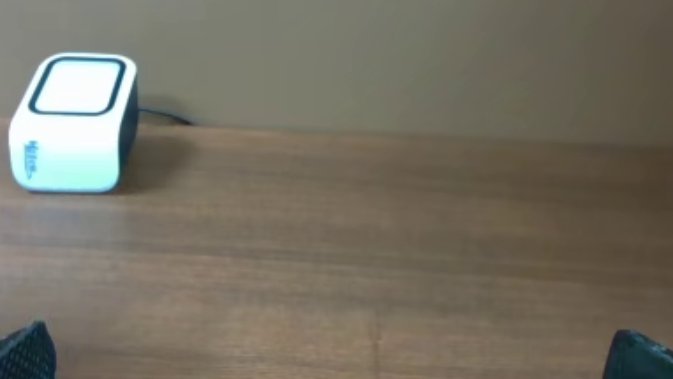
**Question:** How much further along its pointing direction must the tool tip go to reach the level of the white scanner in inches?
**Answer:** 14.2 inches

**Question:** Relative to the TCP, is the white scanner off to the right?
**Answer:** no

